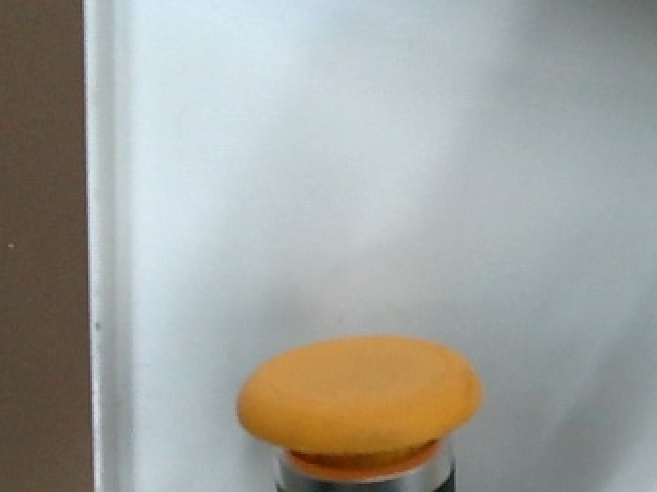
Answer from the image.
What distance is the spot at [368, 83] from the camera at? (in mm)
124 mm
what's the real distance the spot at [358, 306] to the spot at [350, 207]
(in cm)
2 cm
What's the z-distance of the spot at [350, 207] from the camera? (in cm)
13 cm
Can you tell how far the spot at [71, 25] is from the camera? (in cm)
36 cm
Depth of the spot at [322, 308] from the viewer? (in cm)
14 cm
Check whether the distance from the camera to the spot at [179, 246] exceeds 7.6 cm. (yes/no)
Yes
